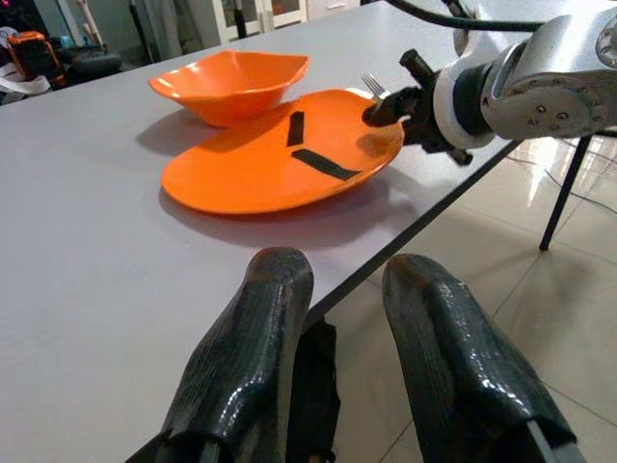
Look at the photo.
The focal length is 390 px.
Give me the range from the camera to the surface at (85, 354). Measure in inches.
8.6
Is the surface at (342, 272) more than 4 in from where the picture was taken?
yes
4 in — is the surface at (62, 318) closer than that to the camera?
no
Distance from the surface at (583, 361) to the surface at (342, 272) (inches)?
36.2
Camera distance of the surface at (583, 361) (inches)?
35.2
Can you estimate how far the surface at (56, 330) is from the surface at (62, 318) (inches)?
0.4
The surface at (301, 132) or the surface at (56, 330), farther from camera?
surface at (301, 132)
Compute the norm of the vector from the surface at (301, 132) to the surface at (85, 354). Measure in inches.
11.0
